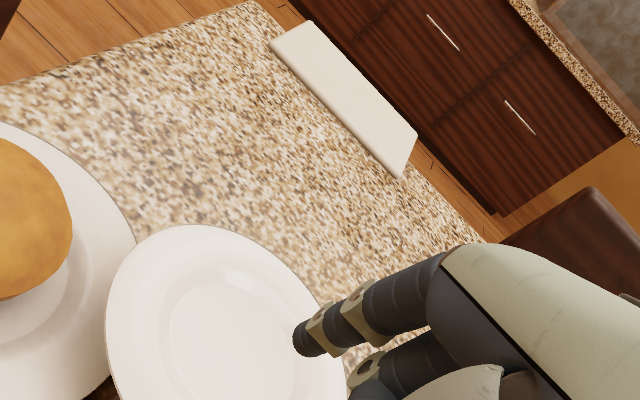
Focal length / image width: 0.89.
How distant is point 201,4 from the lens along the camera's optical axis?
8.064ft

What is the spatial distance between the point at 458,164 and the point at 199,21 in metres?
2.770

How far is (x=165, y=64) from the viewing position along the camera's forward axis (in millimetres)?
587

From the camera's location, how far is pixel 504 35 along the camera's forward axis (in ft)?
9.597

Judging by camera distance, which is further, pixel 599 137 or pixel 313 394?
pixel 599 137

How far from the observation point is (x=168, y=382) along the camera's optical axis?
1.014 ft

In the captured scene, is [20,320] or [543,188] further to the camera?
[543,188]

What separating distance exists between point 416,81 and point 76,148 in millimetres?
2877

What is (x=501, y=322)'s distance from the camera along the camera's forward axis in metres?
0.089

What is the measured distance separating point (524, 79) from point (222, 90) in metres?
2.682

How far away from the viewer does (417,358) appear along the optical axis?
13.8 cm

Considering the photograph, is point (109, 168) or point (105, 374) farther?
point (109, 168)

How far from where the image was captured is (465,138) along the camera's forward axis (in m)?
3.218

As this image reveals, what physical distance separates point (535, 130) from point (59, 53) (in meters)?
2.388

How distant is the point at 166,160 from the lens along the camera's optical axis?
0.502 metres

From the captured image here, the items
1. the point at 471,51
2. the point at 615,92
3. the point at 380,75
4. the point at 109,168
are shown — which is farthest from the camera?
the point at 380,75

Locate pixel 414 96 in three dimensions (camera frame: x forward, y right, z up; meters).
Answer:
(3.197, 0.528, 0.578)

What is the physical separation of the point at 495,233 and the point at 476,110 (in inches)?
28.09

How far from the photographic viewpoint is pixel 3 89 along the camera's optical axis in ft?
1.400

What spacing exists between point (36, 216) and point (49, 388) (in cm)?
9.3

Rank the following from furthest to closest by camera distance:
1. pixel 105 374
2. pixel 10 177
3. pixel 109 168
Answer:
pixel 109 168
pixel 105 374
pixel 10 177

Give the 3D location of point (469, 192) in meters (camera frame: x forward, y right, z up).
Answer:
(3.373, 0.880, 0.044)

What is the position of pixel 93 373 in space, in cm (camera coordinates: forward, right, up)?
(33.0, -13.1, -10.0)
